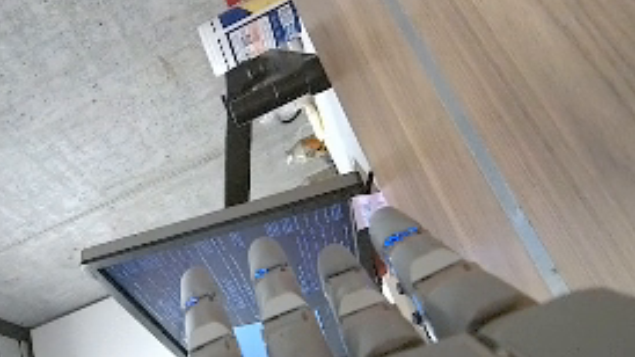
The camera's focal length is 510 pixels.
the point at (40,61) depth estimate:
46.1 inches
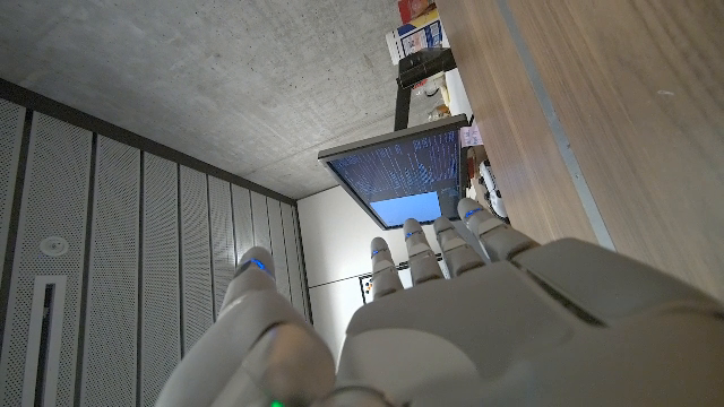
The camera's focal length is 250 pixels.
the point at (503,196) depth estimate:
17.8 inches
